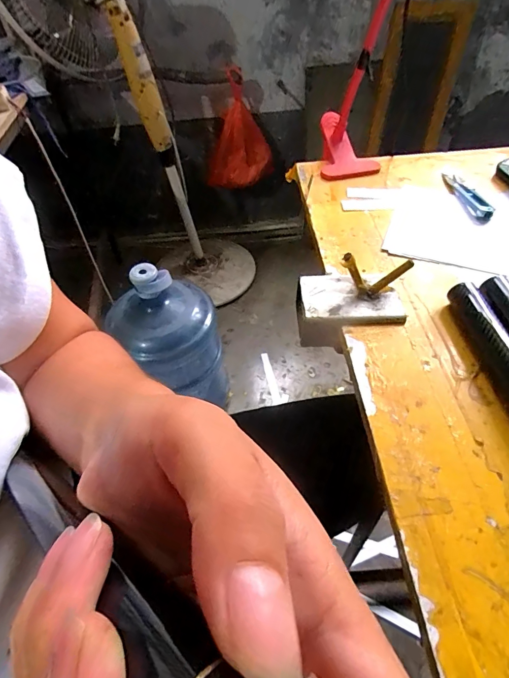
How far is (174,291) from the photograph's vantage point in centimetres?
86.2

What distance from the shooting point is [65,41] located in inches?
34.55

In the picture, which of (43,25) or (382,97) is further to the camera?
(382,97)

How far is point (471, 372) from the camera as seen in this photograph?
0.911 ft

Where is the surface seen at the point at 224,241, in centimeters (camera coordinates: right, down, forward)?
(-12.0, -39.0, 150.6)

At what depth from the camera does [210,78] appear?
1195 mm

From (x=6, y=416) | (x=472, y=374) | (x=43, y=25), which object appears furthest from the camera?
(x=43, y=25)

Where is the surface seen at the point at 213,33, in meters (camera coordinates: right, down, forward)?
(-0.124, -0.925, 1.129)

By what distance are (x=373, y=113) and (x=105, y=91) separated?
3.045 ft

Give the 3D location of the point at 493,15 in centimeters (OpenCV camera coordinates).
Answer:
(75.2, -102.0, 119.5)

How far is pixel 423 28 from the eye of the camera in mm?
1150

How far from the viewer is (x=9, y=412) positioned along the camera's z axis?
0.232m

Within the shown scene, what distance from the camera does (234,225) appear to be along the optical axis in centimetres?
161.8

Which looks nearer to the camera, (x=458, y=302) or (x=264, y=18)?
(x=458, y=302)

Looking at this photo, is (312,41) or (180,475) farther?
(312,41)

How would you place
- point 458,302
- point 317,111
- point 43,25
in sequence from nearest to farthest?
point 458,302, point 43,25, point 317,111

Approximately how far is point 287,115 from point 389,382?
131.4cm

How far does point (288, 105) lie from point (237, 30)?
0.265 m

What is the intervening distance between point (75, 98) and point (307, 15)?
2.485ft

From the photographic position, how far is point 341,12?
1.130 m

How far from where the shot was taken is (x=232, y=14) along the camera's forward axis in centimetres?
111.0

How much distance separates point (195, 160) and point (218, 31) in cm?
39.3

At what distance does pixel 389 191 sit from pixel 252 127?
100.8 centimetres
